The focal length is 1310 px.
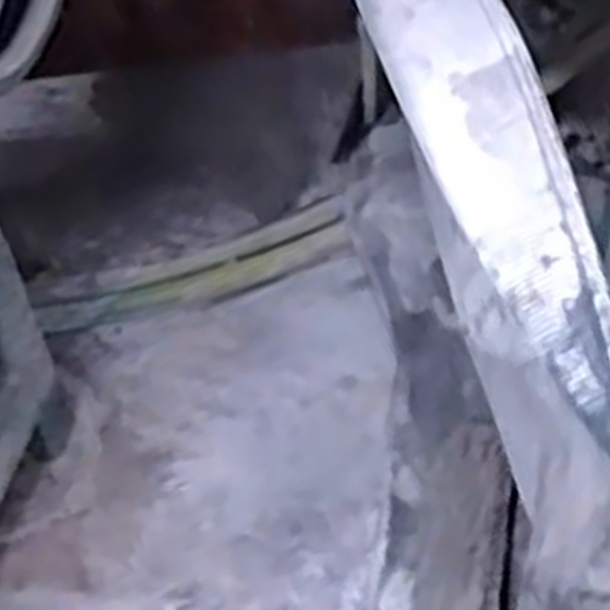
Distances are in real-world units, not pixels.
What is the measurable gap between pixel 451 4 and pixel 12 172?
0.79 m

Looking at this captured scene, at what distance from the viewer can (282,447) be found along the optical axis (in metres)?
1.34

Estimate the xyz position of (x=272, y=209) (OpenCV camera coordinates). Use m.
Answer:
(-0.036, -0.108, 1.471)

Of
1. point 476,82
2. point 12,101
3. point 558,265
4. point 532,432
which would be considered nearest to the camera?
point 558,265

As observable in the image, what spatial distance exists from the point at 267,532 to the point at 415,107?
623mm

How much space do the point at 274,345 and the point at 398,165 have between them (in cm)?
23.9

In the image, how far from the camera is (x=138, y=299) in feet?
4.59

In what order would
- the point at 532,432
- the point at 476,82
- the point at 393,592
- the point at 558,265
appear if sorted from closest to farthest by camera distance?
the point at 558,265, the point at 476,82, the point at 532,432, the point at 393,592

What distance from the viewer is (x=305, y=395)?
4.461ft

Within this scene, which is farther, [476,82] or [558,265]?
[476,82]

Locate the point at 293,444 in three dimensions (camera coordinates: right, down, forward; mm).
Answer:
(-11, 140, 1341)

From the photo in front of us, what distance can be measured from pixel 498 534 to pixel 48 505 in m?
0.47

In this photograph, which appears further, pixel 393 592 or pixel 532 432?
pixel 393 592

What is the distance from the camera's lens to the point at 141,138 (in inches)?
59.49

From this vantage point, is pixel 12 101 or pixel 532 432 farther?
pixel 12 101

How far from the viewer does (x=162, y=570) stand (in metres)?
1.28

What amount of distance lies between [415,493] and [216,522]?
197 millimetres

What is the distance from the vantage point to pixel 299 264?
1.41 metres

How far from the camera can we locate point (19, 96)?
149.1cm

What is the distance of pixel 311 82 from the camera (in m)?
1.51

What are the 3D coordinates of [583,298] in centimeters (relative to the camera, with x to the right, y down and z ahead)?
(14.8, -0.4, 68.8)

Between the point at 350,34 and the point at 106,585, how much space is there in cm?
65.9

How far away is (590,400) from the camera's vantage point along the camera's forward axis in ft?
2.19
